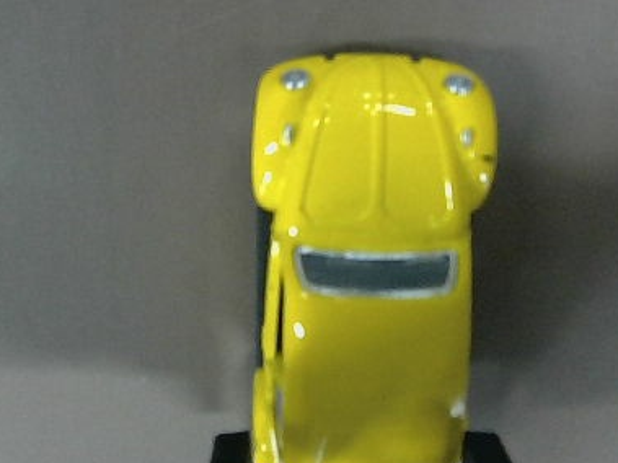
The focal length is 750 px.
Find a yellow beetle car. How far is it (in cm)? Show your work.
Position in the image: (366, 279)
Edge pixels: (263, 285), (470, 298)
Size in the image = sqrt((470 - 263)**2 + (298 - 285)**2) = 207 px
Real size ~ 3.9 cm
Depth = focal length * real size / size in the image = 750 * 3.9 / 207 = 14.1 cm
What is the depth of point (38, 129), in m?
0.17
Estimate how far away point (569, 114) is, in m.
0.17
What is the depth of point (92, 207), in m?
0.17
